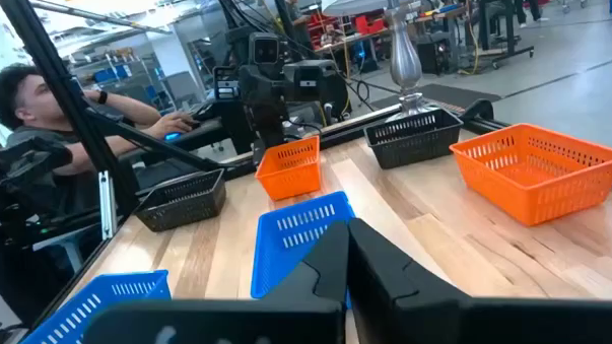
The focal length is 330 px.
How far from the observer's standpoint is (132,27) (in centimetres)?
361.6

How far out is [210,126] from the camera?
1153 mm

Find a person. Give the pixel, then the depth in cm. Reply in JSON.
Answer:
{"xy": [37, 105], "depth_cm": 115.2}

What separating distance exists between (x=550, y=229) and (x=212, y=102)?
3.503ft

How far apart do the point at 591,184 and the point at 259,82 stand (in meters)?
0.450

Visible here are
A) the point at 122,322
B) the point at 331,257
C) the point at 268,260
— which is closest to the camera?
the point at 122,322

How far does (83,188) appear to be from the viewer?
1.130 metres

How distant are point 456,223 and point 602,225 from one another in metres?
0.133

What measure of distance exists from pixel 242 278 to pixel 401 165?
12.63 inches

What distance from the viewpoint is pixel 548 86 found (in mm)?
3098

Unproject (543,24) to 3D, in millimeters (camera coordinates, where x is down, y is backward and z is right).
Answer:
(-2248, -4967, 3629)

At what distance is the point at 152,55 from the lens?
3.827m

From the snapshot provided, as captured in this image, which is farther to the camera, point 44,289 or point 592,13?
point 592,13

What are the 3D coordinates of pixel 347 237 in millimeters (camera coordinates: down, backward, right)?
(18, -88, 11)

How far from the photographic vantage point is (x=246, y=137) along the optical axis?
1.146 metres

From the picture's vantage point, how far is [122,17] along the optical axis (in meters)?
3.590

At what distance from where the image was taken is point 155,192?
66.3cm
